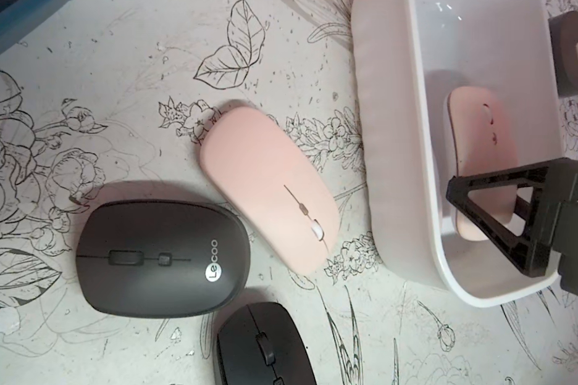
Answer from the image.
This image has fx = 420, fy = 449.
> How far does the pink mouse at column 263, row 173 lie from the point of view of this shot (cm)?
25.0
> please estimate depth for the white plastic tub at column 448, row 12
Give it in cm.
36.0
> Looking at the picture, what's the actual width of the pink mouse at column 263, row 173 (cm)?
5.5
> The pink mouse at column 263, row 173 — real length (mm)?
110
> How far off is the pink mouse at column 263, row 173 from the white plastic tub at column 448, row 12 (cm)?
24.3
